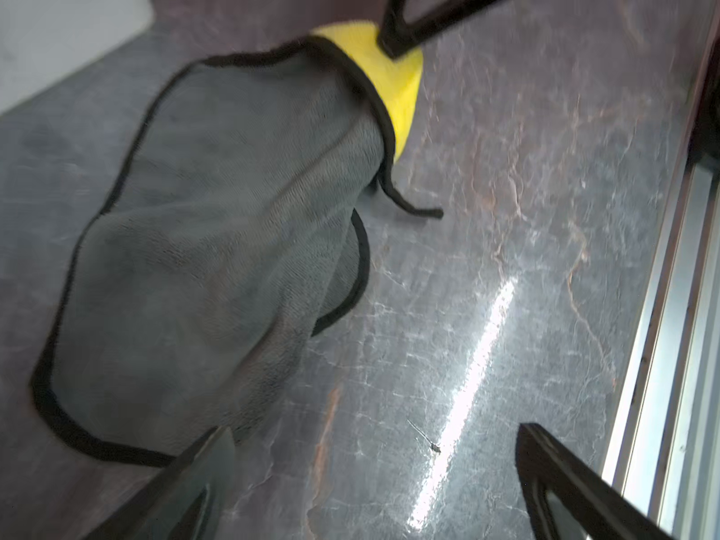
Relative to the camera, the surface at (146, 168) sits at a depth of 9 in.
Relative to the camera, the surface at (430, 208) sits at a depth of 10 in.
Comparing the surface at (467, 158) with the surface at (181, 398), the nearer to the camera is the surface at (181, 398).
